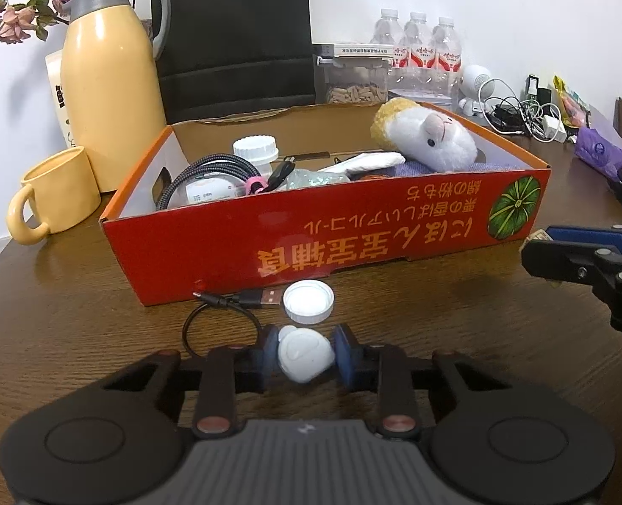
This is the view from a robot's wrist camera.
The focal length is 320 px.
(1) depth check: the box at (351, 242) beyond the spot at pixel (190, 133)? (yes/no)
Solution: No.
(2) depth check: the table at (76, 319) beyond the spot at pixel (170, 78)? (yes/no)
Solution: No.
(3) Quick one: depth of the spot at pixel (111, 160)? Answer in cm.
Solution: The spot at pixel (111, 160) sits about 32.5 centimetres away.
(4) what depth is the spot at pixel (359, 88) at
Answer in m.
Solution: The camera is 0.449 metres from the spot at pixel (359, 88).
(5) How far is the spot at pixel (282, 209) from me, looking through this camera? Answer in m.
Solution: 0.166 metres or so.
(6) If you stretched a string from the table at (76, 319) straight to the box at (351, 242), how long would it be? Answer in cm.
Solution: Looks like 20.5 centimetres.
